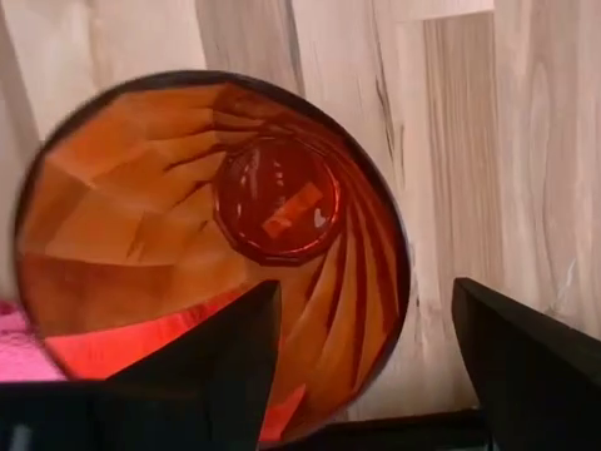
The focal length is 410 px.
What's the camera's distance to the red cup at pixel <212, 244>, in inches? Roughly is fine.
It's about 8 inches away.

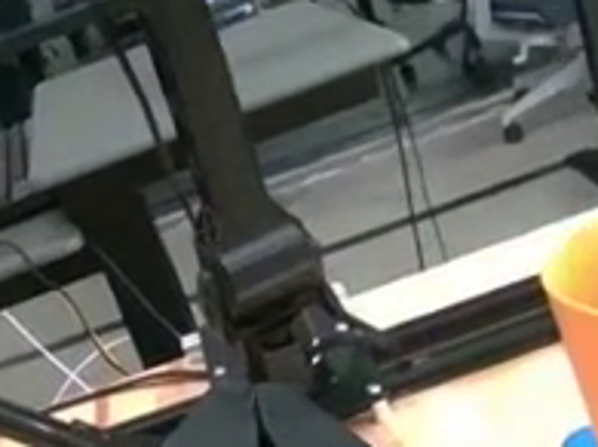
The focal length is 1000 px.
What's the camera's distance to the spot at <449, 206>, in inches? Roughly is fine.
It's about 134 inches away.

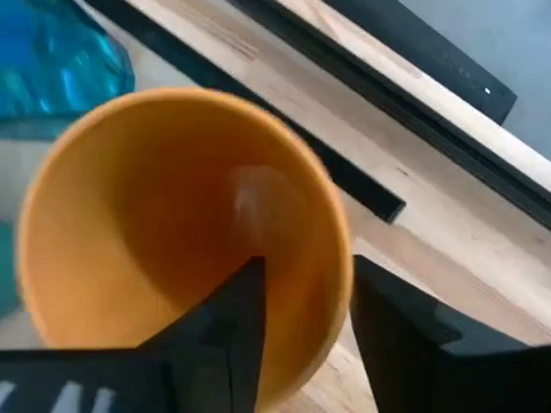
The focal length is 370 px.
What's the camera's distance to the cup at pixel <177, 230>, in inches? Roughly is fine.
It's about 5 inches away.

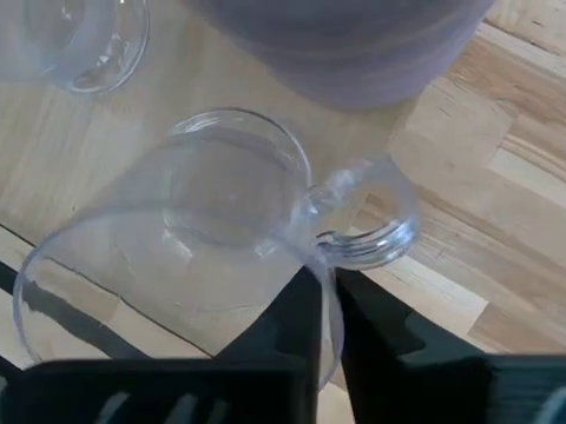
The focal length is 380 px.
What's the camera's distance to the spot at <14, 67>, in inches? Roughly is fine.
It's about 7 inches away.

